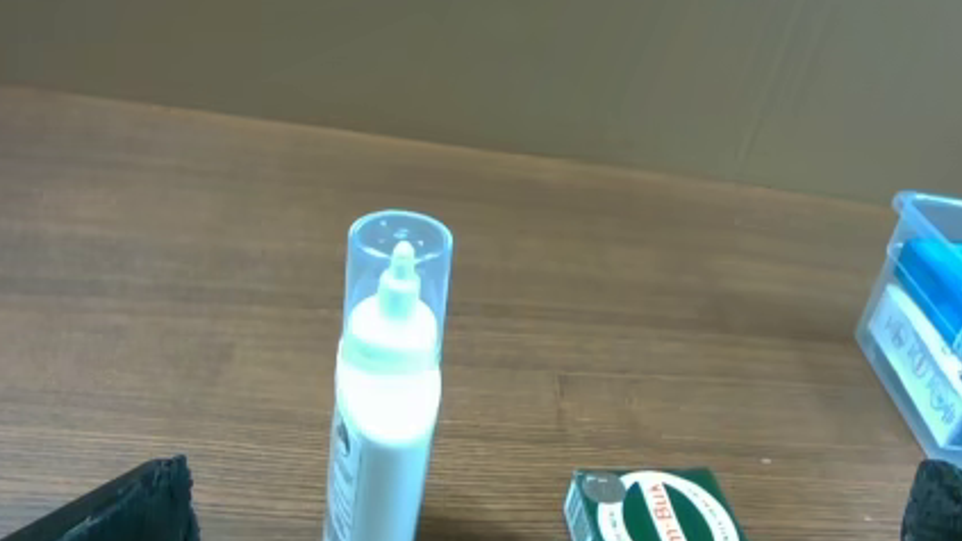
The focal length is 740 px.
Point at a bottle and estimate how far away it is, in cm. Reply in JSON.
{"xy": [399, 255], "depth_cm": 19.4}
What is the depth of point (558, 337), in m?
0.417
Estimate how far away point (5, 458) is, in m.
0.281
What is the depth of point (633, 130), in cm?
62.6
